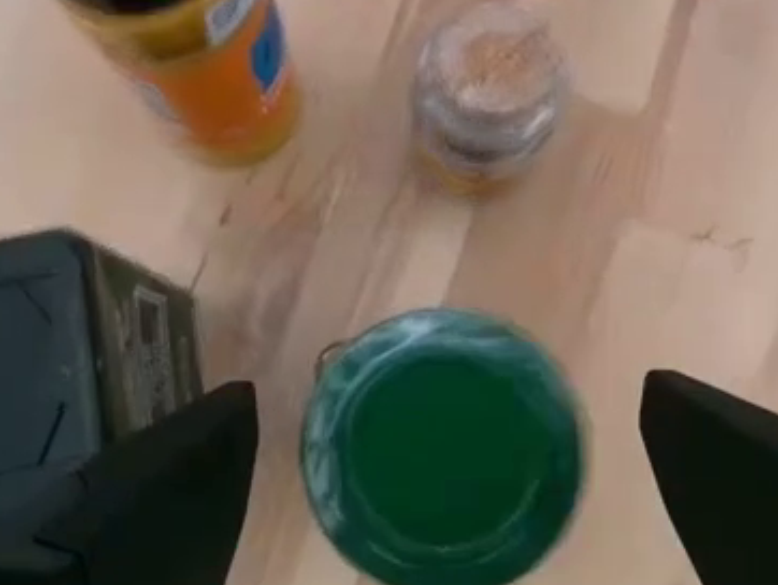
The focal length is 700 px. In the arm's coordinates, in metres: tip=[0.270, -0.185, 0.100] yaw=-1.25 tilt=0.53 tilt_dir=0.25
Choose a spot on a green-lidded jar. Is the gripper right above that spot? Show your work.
Green-lidded jar: at (441, 457)
Spot straight below the gripper: (444, 410)
Offset right in the image ≈ 0.000 m
Offset up in the image ≈ -0.007 m
Image right, in the arm's axes = (cos(yaw), sin(yaw)) = (cos(-1.25), sin(-1.25)) = (0.315, -0.949)
Image up, in the arm's axes = (-sin(yaw), cos(yaw)) = (0.949, 0.315)
Move = offset right × image right + offset up × image up = 0.000 × (0.315, -0.949) + (-0.007) × (0.949, 0.315) = (-0.007, -0.002) m
Goal = tip + move = (0.270, -0.185) + (-0.007, -0.002) = (0.263, -0.187) m
Distance to move = √((-0.007)² + (-0.002)²) = 0.007 m
Lined up (within 0.02 m)? 0.007 < 0.02, so yes
